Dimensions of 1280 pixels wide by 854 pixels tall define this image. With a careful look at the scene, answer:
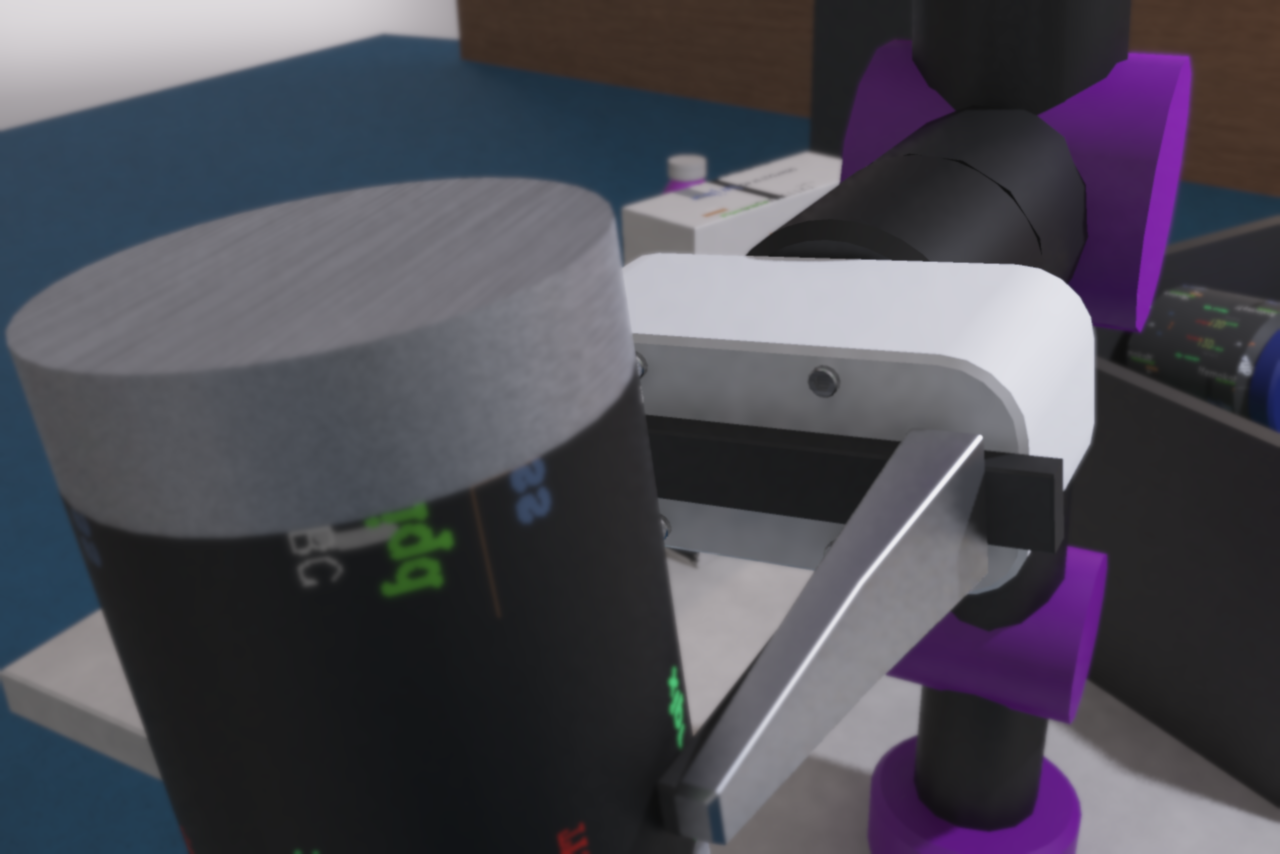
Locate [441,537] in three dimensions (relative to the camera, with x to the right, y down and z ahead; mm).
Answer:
(-17, 9, 113)

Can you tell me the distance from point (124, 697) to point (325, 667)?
0.641 meters

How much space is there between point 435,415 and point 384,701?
1.07 inches

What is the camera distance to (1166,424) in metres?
0.600

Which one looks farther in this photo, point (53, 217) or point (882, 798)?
point (53, 217)

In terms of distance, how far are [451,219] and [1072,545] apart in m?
0.592

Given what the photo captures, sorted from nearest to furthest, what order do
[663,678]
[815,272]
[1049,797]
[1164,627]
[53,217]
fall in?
1. [663,678]
2. [815,272]
3. [1049,797]
4. [1164,627]
5. [53,217]

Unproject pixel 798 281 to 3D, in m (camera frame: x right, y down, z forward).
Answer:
(0.028, -0.025, 0.229)

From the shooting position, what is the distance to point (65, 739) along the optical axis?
175.3cm

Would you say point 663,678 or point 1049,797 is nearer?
point 663,678

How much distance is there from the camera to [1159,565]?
625 millimetres

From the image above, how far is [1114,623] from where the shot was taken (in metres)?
0.660

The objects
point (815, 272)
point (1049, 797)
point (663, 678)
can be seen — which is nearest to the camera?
point (663, 678)

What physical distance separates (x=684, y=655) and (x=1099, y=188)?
18.07 inches

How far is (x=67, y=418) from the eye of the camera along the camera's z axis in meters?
0.112

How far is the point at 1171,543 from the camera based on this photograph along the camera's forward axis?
0.615 metres

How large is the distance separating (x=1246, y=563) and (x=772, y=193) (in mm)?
322

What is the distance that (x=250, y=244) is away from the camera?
0.140 meters

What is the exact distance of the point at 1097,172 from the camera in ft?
0.983

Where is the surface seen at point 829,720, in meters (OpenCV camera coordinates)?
(0.023, 0.035, 0.157)

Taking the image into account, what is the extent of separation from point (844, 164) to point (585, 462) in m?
0.222

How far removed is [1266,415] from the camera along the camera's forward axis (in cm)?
69.6
